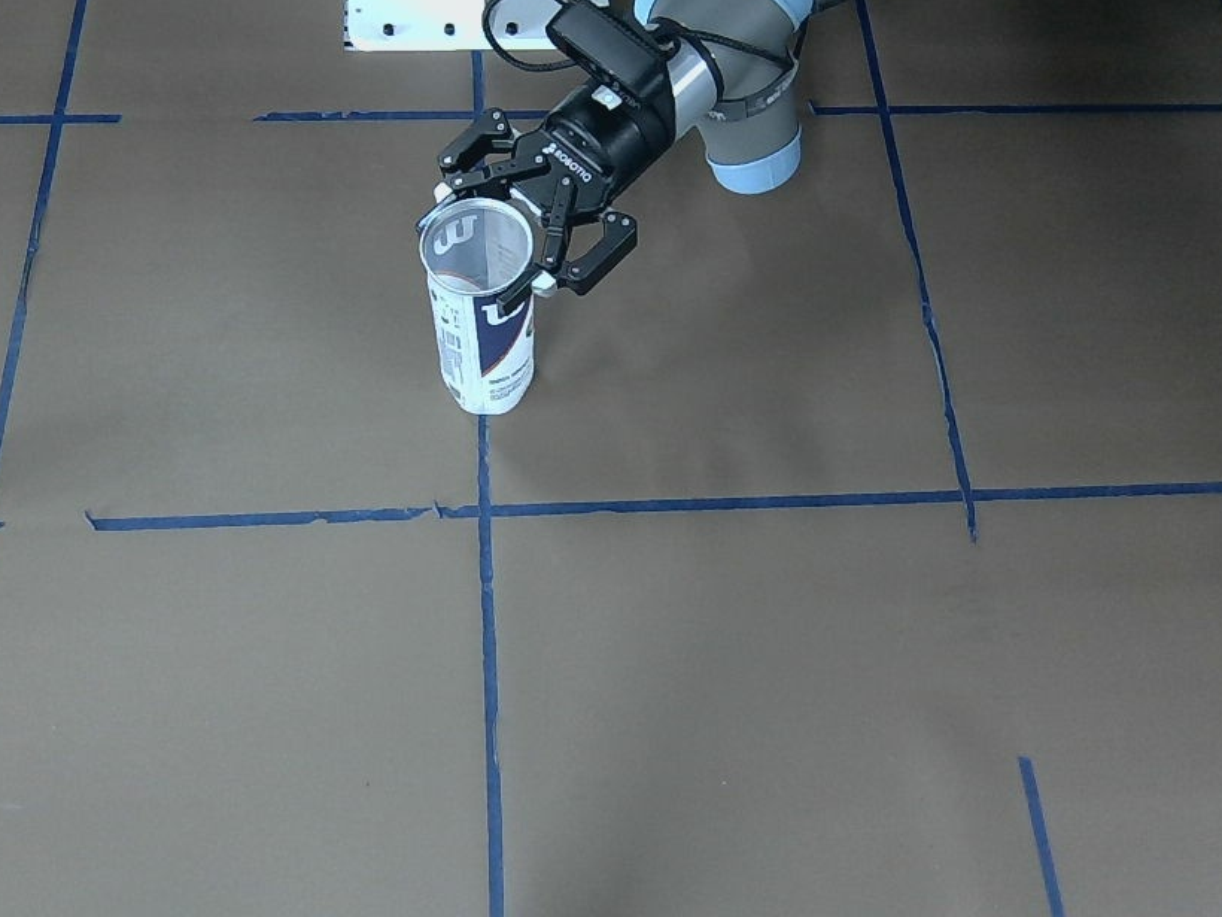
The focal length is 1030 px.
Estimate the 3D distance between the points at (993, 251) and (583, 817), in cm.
62.5
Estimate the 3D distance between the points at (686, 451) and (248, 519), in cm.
36.1
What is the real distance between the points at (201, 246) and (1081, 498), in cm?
78.8
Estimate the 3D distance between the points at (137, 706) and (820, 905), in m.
0.514
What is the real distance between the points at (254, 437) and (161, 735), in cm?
23.8
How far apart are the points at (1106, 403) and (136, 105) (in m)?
0.926
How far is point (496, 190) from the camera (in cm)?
71.4
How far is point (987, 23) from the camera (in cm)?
106.9
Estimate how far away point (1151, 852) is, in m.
0.751
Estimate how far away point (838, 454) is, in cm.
86.8
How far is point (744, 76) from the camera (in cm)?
74.2
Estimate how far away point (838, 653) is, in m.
0.800
